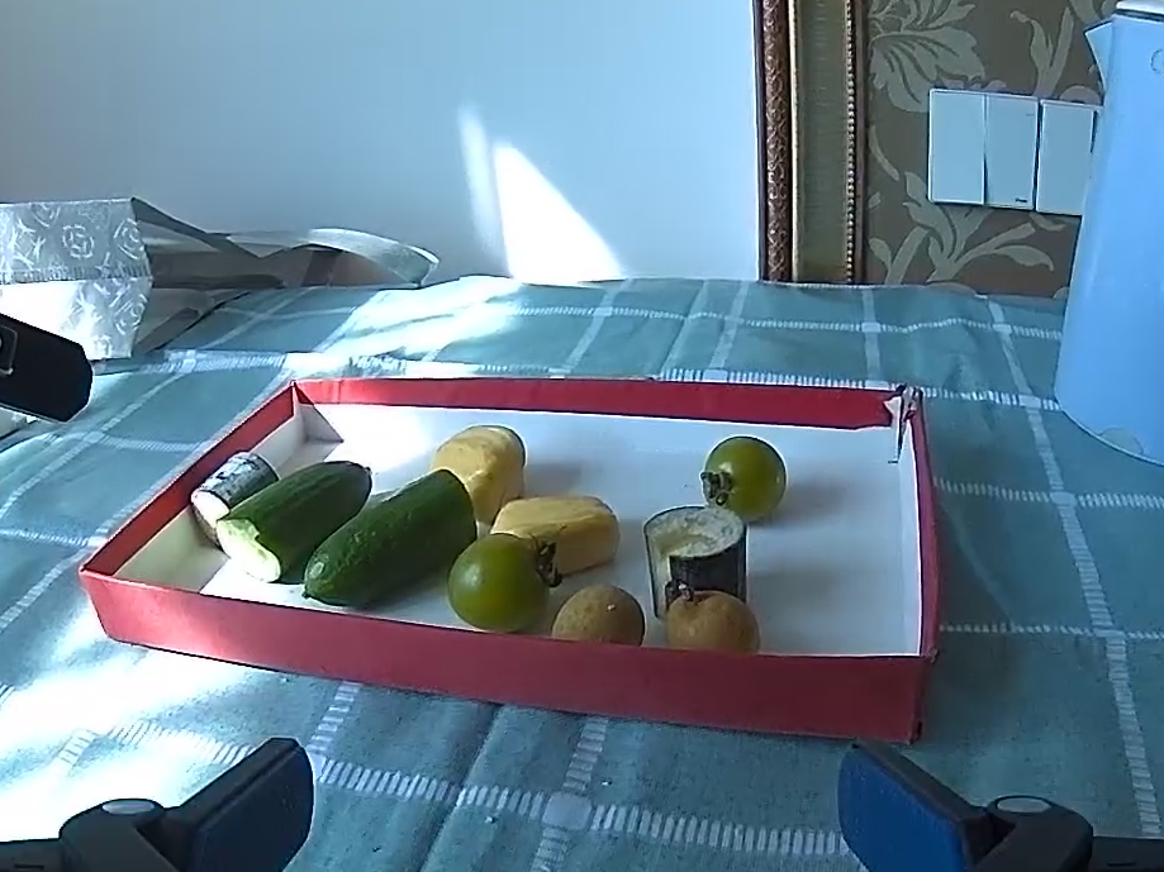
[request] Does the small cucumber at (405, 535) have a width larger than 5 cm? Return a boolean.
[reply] False
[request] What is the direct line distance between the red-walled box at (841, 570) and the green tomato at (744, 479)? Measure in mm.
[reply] About 54 mm apart.
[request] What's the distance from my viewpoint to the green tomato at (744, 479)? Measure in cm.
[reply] 37.5 cm.
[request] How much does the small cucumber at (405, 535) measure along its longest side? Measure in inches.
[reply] 2.9 in or so.
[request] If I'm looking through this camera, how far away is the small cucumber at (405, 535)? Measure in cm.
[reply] About 35.4 cm.
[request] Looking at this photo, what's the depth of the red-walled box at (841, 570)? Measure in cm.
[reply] It's 35.7 cm away.
